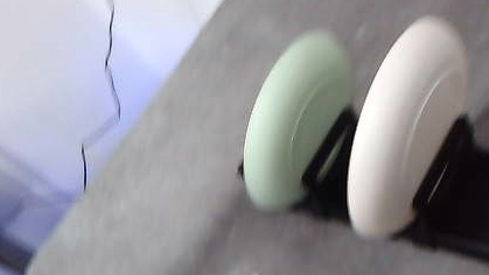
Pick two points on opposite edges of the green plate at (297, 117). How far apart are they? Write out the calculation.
Actual size ~ 18.7 cm
Opposite edges: (252, 199), (335, 38)
Size in the image = sqrt((335 - 252)**2 + (199 - 38)**2) = 181 px
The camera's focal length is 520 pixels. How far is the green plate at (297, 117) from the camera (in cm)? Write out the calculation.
Depth = focal length * actual size / size in the image = 520 * 18.7 / 181 = 53.7 cm
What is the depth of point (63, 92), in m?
1.36
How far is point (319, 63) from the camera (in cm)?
51.7
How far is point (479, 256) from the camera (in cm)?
47.0
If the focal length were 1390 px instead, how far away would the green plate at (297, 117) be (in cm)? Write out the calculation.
Depth = focal length * actual size / size in the image = 1390 * 18.7 / 181 = 143.6 cm
